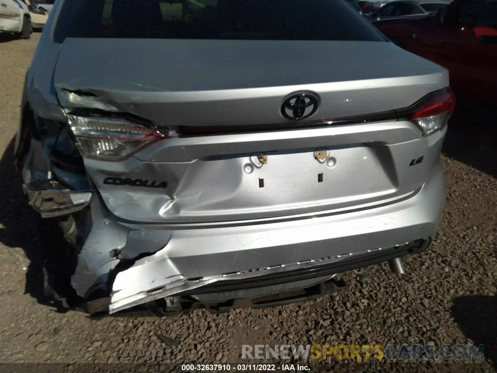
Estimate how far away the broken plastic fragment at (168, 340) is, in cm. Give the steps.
Endpoints: (154, 334), (179, 342)
True span ≈ 13.8 cm
Apparent span = √((179 - 154)² + (342 - 334)²) = 26 px
Focal length ≈ 410 px
Distance = focal length · true span / apparent span = 410 · 13.8 / 26 = 217.6 cm
